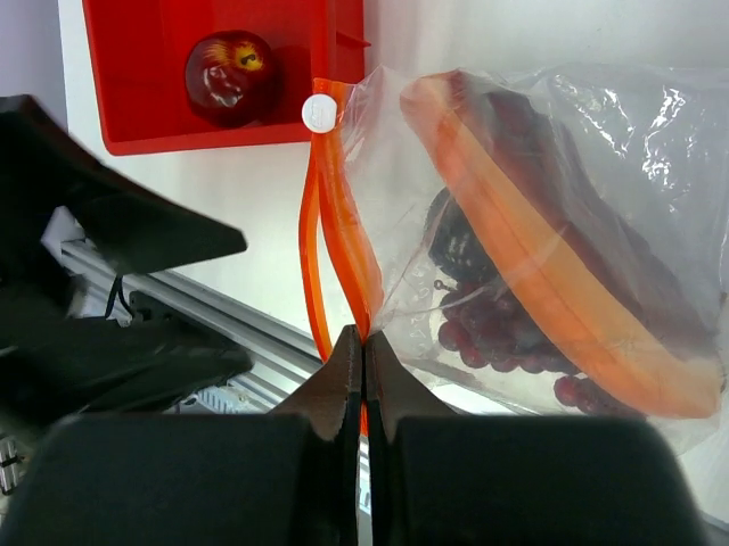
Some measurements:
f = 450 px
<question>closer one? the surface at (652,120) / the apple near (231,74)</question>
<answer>The surface at (652,120) is in front.</answer>
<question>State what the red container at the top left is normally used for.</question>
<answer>It is normally used for holding or storing small items.</answer>
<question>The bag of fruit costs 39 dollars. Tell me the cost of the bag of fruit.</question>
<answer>39 dollars</answer>
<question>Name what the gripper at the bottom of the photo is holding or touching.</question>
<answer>The orange edge of a clear plastic bag</answer>
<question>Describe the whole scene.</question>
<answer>A dark gripper pinches the orange edge of a clear plastic bag lying on a white surface. Inside the bag are a long orange and dark red item, a cluster of dark red grapes and another dark item. At the top left, a red bin holds a round, dark red fruit, and another dark gripper-like shape reaches in from the left.</answer>
